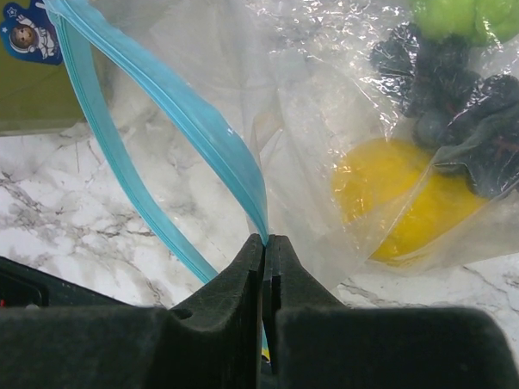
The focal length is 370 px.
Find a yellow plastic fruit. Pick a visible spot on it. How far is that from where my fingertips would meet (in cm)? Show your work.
Where the fingertips would meet: pixel (268, 242), depth: about 14.9 cm
Yellow plastic fruit: pixel (378, 174), depth: about 21.4 cm
Ahead = object depth - fingertip depth = 21.4 - 14.9 = 6.5 cm
Right of the fingertips: about 6.0 cm
Down from the fingertips: about -3.1 cm
Total distance = sqrt(ahead^2 + right^2 + down^2) = sqrt(6.5^2 + 6.0^2 + (-3.1)^2) = 9.4 cm
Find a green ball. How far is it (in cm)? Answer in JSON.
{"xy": [482, 13], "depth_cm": 17.9}
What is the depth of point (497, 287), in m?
0.23
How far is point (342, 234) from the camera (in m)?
0.25
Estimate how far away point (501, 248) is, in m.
0.23
